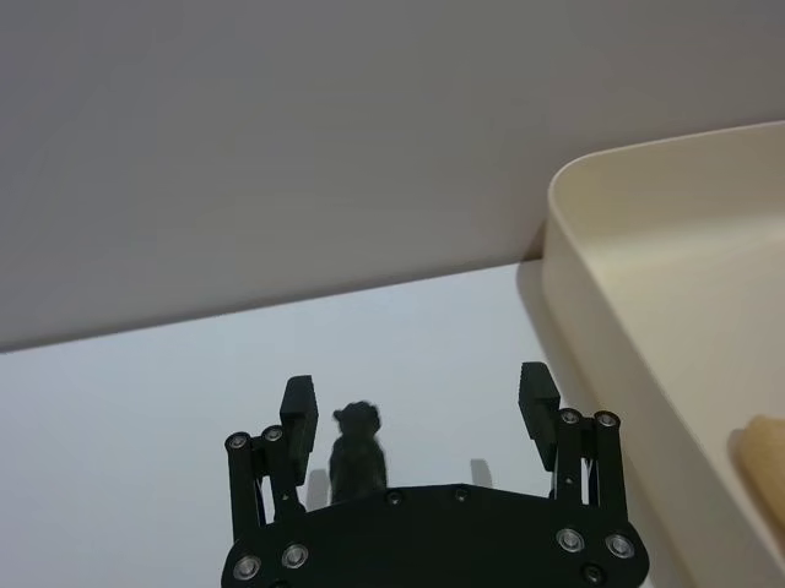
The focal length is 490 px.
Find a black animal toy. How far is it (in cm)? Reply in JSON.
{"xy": [355, 446], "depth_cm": 20.3}
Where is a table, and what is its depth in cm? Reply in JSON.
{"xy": [146, 406], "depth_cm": 27.1}
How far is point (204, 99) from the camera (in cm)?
23.0
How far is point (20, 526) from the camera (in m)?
0.225
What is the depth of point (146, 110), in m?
0.228
